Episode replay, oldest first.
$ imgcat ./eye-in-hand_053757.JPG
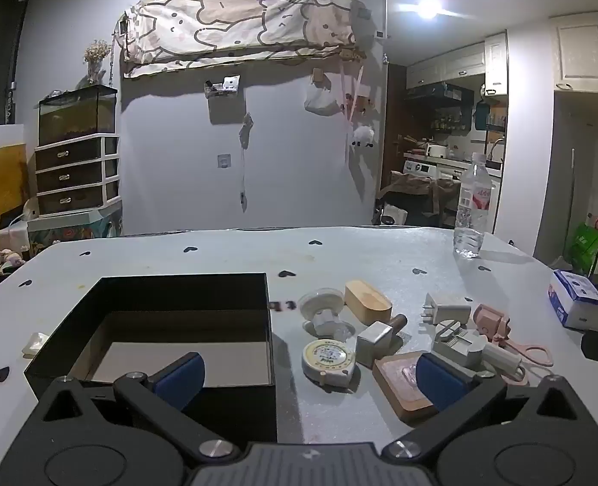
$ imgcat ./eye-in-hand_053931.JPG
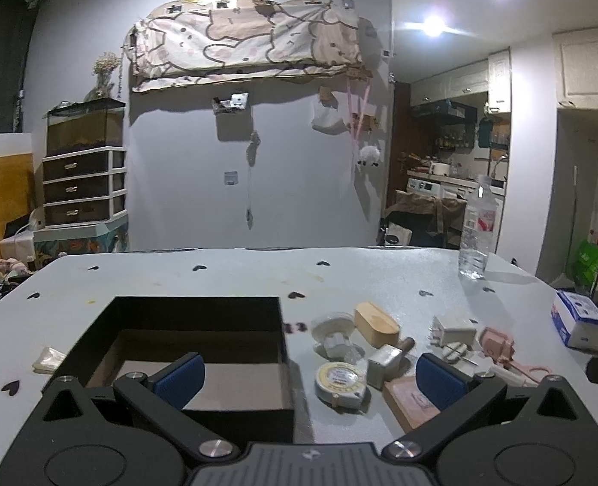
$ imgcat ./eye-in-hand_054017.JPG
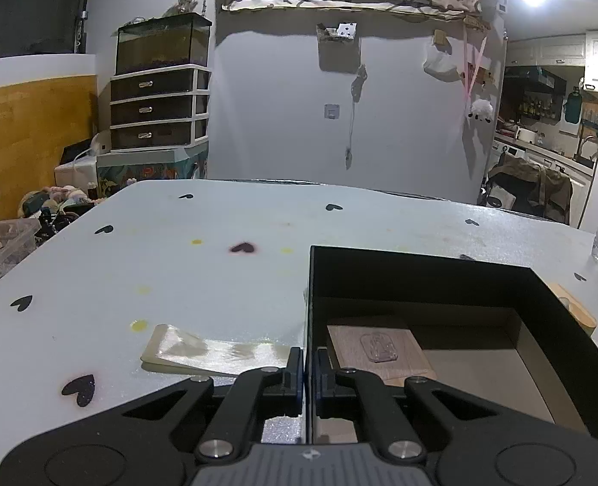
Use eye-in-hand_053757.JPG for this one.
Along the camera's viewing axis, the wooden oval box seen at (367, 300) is 386 mm out.
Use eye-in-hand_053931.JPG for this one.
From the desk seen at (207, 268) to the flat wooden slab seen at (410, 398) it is 474 mm.
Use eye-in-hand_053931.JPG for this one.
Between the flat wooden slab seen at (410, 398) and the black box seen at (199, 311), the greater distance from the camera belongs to the black box.
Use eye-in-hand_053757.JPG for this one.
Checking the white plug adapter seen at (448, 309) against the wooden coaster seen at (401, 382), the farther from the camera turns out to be the white plug adapter.
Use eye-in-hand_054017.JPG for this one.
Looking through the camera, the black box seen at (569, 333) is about 167 mm away.
